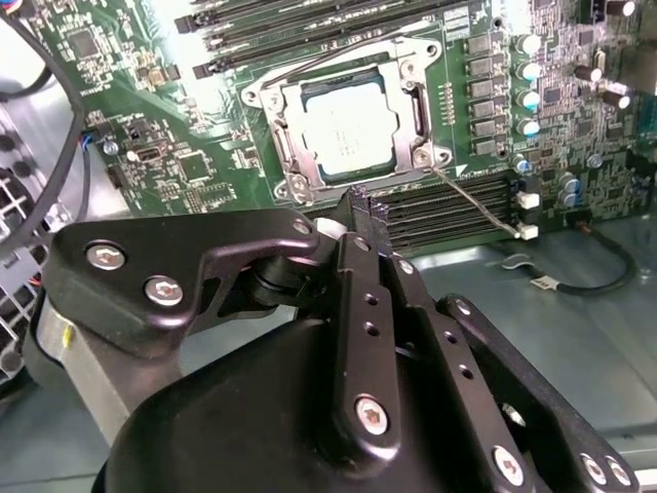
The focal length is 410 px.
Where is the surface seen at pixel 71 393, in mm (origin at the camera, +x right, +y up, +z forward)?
(-49, -29, 78)

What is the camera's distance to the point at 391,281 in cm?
11.5

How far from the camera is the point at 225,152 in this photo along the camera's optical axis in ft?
0.752

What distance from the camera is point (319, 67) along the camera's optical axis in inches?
7.92

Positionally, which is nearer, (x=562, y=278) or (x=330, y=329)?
(x=330, y=329)

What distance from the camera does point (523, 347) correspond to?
18.7 centimetres

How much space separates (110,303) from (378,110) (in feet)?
0.568

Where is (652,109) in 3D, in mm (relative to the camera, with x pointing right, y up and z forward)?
(165, 68, 204)

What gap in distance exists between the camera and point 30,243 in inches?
9.74

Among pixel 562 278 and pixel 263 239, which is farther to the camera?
pixel 562 278

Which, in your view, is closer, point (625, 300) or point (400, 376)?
point (400, 376)

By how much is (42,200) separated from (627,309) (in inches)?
10.91

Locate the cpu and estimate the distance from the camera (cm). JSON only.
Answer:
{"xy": [348, 127], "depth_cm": 21.2}

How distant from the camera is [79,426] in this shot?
0.203 meters

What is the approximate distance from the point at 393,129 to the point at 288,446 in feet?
0.597

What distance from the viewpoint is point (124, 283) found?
69mm

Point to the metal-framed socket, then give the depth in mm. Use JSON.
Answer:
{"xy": [282, 144], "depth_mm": 220}

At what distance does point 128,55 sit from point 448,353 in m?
0.210

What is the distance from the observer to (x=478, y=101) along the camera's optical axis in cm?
20.7
